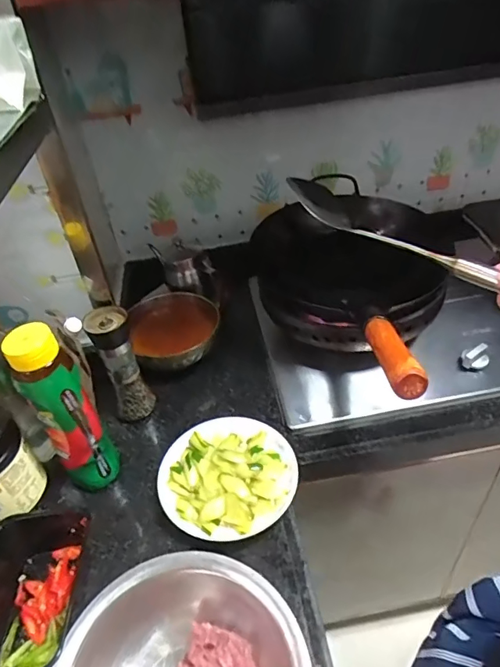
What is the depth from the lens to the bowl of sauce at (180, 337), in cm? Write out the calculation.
Edge pixels: (128, 320), (220, 320)
Real size across the view ≈ 16.1 cm
Apparent size = 220 - 128 = 92 px
Focal length ≈ 460 px
Distance from the camera = focal length · real size / apparent size = 460 · 16.1 / 92 = 80.5 cm
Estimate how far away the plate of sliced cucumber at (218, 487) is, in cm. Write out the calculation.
Edge pixels: (156, 480), (298, 480)
Real size across the view ≈ 18.8 cm
Apparent size = 298 - 156 = 142 px
Distance from the camera = focal length · real size / apparent size = 460 · 18.8 / 142 = 60.9 cm
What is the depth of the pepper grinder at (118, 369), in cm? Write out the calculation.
Edge pixels: (99, 307), (144, 419)
Real size across the view ≈ 17.7 cm
Apparent size = √((144 - 99)² + (419 - 307)²) = 121 px
Distance from the camera = focal length · real size / apparent size = 460 · 17.7 / 121 = 67.3 cm
